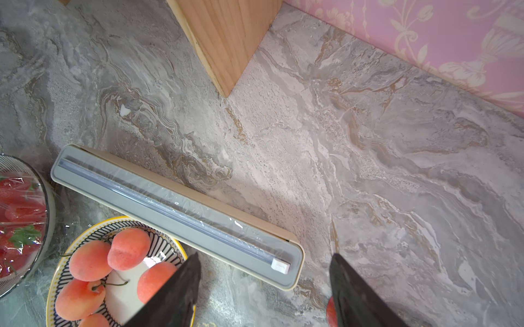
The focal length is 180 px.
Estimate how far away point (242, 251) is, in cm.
22.2
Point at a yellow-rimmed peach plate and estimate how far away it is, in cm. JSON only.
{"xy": [122, 304], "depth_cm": 27.5}
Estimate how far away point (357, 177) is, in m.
0.290
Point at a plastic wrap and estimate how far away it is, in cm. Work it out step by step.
Pixel: (268, 257)
Edge pixels: (60, 155), (300, 269)
Span in pixels = √((300 - 60)² + (269 - 155)²) = 266 px
True span ≈ 35.4 cm
Distance from the camera = focal length · true span / span in pixels = 180 · 35.4 / 266 = 24.0 cm
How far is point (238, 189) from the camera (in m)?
0.297
